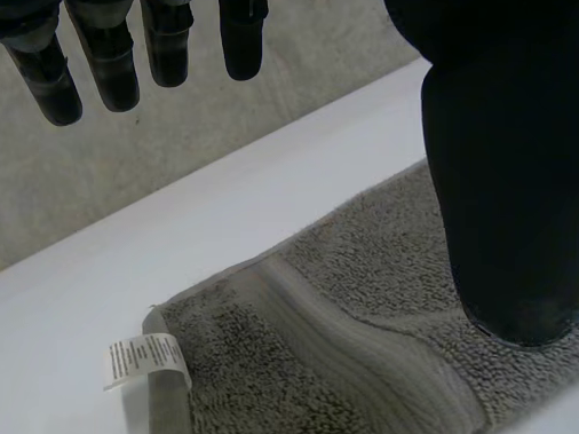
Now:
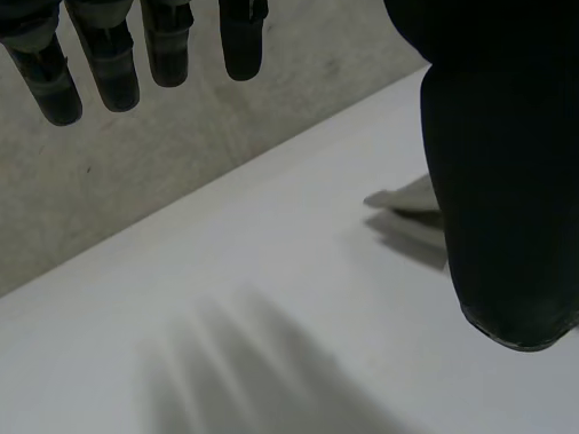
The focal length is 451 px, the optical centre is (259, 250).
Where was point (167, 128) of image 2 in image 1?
[217, 81]
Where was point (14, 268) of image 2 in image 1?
[62, 217]
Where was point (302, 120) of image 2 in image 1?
[355, 78]
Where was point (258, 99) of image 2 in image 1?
[310, 53]
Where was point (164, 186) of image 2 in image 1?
[211, 141]
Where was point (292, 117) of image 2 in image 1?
[344, 74]
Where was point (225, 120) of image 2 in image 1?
[276, 75]
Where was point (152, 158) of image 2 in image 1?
[201, 112]
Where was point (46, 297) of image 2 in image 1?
[96, 246]
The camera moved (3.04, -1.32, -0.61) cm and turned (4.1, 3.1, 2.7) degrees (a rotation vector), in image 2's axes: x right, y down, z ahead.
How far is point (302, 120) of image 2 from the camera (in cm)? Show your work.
Match in image 1: (355, 78)
Lens distortion: small
With the camera's turn undone = (355, 78) rotated by (-4.1, -3.1, -2.7) degrees = (321, 112)
Shift in x = 321 - 302 = 19 px
Pixels from centre = 321 - 259 = 62 px
Depth = (focal length · move right - pixels from centre · move ahead) / shift = (451 · 3.04 - 62 · (-0.61)) / 19 = (1371.04 - (-37.82)) / 19 = 1408.86 / 19 = 74.2 cm
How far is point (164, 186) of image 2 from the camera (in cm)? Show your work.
Match in image 1: (211, 141)
Lens distortion: small
With the camera's turn undone = (211, 141) rotated by (-4.1, -3.1, -2.7) degrees = (183, 177)
Shift in x = 183 - 164 = 19 px
Pixels from centre = 183 - 259 = -76 px
Depth = (focal length · move right - pixels from centre · move ahead) / shift = (451 · 3.04 - (-76) · (-0.61)) / 19 = (1371.04 - 46.36) / 19 = 1324.68 / 19 = 69.7 cm
